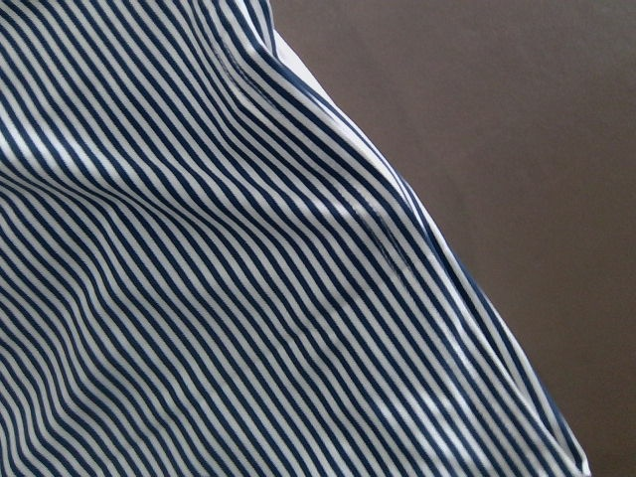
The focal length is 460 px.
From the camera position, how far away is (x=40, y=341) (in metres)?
0.225

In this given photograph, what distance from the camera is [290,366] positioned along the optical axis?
21.5cm

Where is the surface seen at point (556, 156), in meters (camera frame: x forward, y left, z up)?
(0.210, -0.109, 0.037)

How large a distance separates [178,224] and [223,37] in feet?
0.282

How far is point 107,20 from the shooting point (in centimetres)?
21.3

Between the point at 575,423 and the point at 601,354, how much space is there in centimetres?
3.4

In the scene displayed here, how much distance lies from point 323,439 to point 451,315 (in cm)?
8.3

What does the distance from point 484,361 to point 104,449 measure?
186 mm

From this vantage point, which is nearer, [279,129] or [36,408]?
[279,129]

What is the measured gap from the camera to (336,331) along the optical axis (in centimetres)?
21.1

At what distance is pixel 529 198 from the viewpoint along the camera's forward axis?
0.211m

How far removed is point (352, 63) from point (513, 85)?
7.5cm

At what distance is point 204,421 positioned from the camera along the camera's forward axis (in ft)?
0.716

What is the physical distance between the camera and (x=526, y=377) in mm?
208

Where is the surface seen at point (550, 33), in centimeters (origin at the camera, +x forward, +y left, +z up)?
(21.0, -10.6, 9.3)

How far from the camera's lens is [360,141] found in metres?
0.201

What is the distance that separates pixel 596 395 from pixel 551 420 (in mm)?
25

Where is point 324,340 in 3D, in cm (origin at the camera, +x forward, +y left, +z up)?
(21.2, -0.2, -4.8)

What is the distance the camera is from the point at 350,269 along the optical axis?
8.21 inches
